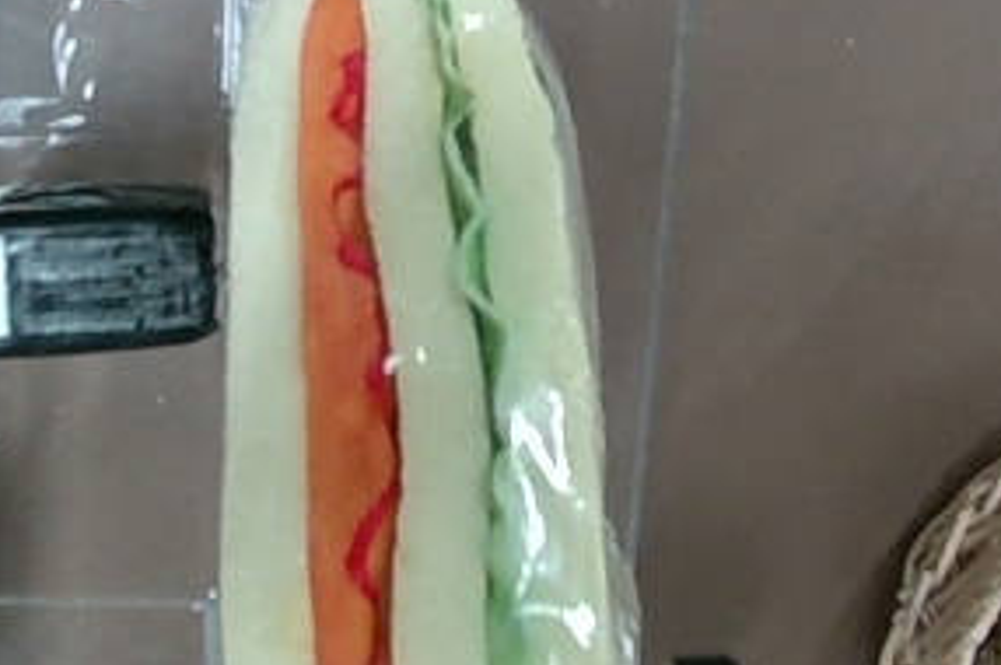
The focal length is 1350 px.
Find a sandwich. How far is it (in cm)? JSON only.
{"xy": [428, 642], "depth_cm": 17.2}
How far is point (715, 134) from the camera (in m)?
0.408
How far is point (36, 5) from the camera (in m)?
0.379
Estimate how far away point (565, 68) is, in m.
0.400
